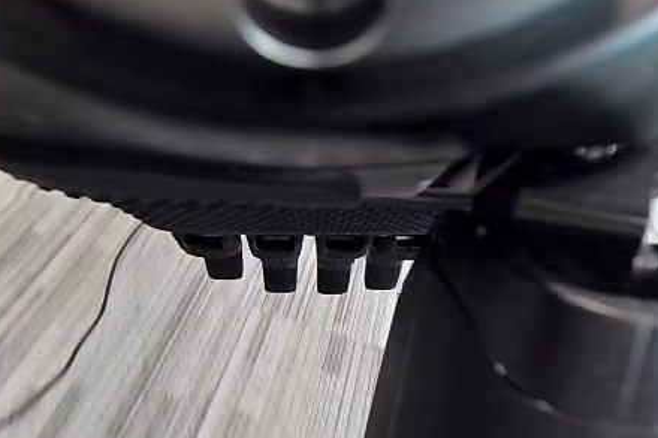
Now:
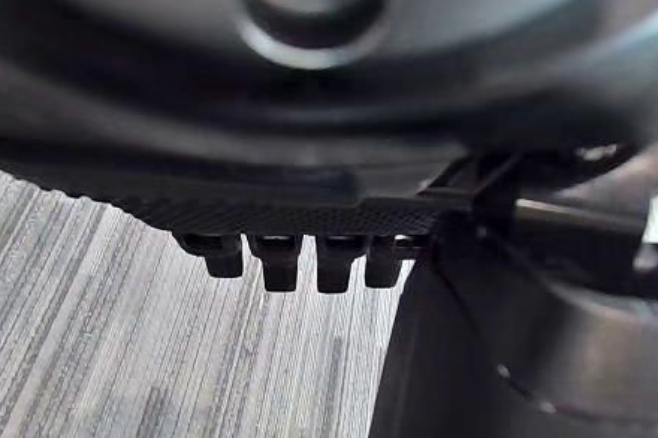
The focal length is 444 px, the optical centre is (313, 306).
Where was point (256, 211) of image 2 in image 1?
on the gripper
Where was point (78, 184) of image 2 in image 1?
on the gripper
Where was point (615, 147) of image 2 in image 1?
on the gripper
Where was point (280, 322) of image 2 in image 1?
out of view
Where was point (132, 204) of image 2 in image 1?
on the gripper
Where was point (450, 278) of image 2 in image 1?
on the gripper
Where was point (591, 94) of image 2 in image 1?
on the gripper
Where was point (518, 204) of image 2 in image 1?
on the gripper
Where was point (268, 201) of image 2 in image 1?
on the gripper
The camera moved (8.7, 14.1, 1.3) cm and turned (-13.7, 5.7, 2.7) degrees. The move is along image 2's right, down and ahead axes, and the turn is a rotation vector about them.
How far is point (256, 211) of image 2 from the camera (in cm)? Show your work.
In image 1: it moves with the camera, so can't triangulate
Estimated depth ≈ 7.1 cm
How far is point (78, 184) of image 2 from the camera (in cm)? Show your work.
In image 1: it moves with the camera, so can't triangulate
Estimated depth ≈ 6.1 cm
